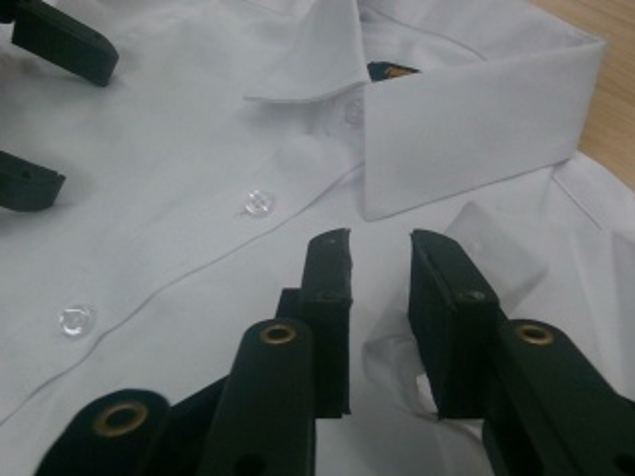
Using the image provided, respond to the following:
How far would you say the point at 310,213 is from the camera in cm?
16.2

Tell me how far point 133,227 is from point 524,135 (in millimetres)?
149

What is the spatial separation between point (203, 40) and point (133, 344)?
163mm

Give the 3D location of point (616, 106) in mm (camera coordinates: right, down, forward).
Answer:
(136, -60, 187)

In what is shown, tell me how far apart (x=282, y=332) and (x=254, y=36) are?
198 millimetres

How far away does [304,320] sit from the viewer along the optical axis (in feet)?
0.247

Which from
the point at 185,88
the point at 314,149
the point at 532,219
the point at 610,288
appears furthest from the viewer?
the point at 185,88

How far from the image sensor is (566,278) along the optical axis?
0.132 m

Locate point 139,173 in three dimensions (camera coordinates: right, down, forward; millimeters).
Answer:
(-71, -26, 177)

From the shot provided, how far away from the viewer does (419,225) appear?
0.153 m

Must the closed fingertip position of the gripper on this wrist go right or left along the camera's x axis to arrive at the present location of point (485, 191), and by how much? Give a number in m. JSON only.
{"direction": "right", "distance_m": 0.046}

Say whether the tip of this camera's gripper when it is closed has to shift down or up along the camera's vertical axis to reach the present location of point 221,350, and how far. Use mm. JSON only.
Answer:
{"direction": "down", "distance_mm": 28}

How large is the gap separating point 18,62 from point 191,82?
9.2cm

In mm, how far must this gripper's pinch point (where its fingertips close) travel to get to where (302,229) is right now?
53

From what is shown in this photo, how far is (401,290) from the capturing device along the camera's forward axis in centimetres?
13.1

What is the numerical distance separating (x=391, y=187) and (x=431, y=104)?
0.034m

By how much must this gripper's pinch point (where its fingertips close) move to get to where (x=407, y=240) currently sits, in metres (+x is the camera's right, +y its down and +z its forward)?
(0.016, -0.005, 0.038)

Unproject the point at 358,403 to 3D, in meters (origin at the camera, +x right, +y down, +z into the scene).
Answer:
(0.010, 0.042, 0.108)

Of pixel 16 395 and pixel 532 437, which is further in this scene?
pixel 16 395

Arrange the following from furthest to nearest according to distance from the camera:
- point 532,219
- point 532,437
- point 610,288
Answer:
point 532,219 > point 610,288 > point 532,437

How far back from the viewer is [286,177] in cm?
16.7

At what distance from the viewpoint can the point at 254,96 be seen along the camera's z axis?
174 mm

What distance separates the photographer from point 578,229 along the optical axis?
14.8 cm

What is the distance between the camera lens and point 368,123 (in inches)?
6.13

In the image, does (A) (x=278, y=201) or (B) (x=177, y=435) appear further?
(A) (x=278, y=201)

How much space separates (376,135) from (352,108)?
0.021 metres

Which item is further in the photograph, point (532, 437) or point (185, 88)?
point (185, 88)
